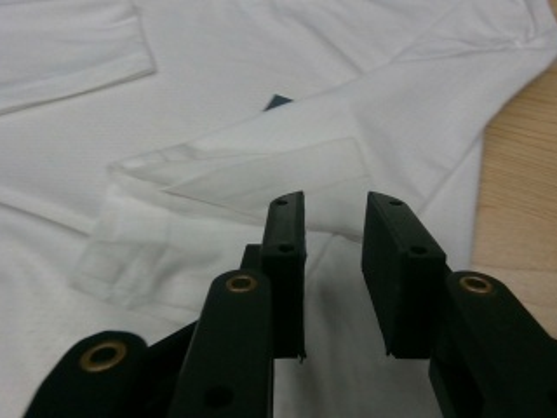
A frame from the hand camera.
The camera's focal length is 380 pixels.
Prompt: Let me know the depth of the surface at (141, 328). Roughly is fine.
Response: 13 centimetres.

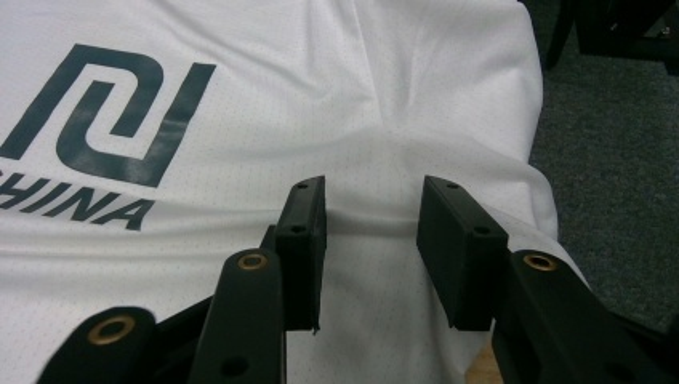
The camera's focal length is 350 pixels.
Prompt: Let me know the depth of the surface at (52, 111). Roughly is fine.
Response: 14 centimetres.

